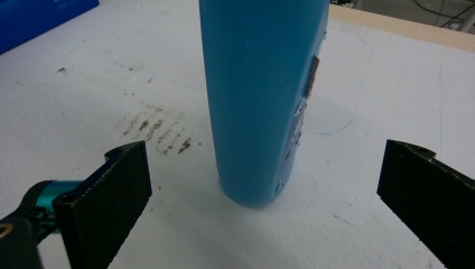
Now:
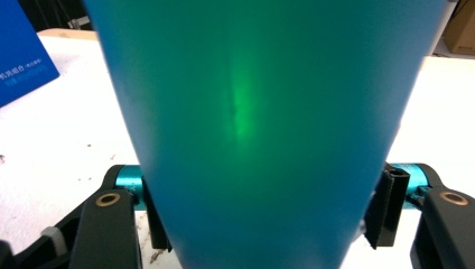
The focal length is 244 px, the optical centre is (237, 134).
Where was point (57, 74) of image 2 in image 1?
[97, 3]
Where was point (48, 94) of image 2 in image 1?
[92, 21]
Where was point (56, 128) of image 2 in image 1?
[103, 51]
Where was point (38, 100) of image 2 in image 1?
[84, 25]
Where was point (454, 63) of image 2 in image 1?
[459, 38]
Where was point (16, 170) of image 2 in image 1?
[77, 81]
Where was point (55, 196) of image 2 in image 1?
[109, 103]
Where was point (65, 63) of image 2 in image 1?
out of view
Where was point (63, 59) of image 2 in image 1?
out of view
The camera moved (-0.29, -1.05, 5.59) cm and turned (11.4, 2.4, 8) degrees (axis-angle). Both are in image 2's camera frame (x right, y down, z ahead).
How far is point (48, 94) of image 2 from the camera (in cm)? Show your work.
Match in image 1: (92, 21)
Lens distortion: small
Corrected for the turn = (92, 21) rotated by (-11.4, -2.4, -8) degrees = (77, 94)
Shift in x = 77 - 48 = 29 px
Pixels from centre = 77 - 237 = -160 px
Depth = (focal length · move right - pixels from centre · move ahead) / shift = (244 · (-0.29) - (-160) · 5.59) / 29 = (-70.76 - (-894.4)) / 29 = 823.64 / 29 = 28.4 cm
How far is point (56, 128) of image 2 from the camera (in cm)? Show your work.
Match in image 1: (103, 51)
Lens distortion: small
Corrected for the turn = (103, 51) rotated by (-11.4, -2.4, -8) degrees = (88, 120)
Shift in x = 88 - 56 = 32 px
Pixels from centre = 88 - 237 = -149 px
Depth = (focal length · move right - pixels from centre · move ahead) / shift = (244 · (-0.29) - (-149) · 5.59) / 32 = (-70.76 - (-832.91)) / 32 = 762.15 / 32 = 23.8 cm
